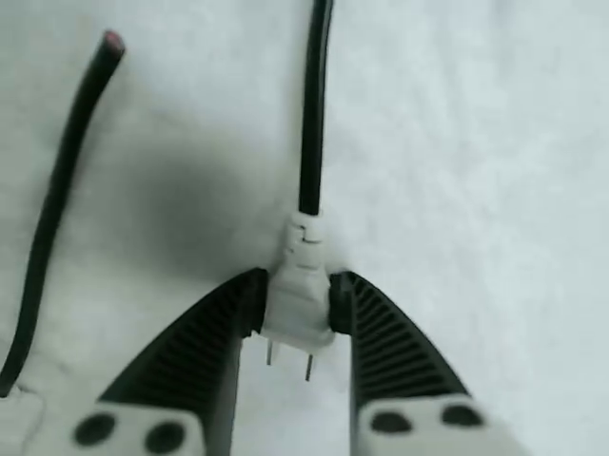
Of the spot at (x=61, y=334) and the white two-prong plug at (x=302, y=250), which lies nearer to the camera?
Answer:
Comparing how far the spot at (x=61, y=334) and the white two-prong plug at (x=302, y=250) are from the camera, the nearer is the white two-prong plug at (x=302, y=250).
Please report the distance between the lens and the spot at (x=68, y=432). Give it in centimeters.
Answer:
Measured from the camera, the spot at (x=68, y=432) is 7.0 cm away.
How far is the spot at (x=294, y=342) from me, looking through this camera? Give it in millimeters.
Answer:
Measured from the camera, the spot at (x=294, y=342) is 124 mm away.
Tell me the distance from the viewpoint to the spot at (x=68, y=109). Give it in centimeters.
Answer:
The distance from the camera to the spot at (x=68, y=109) is 9.2 cm.
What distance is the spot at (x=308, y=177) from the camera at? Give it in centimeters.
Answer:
In this image, the depth of the spot at (x=308, y=177) is roughly 9.8 cm.
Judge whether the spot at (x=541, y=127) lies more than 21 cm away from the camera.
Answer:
No
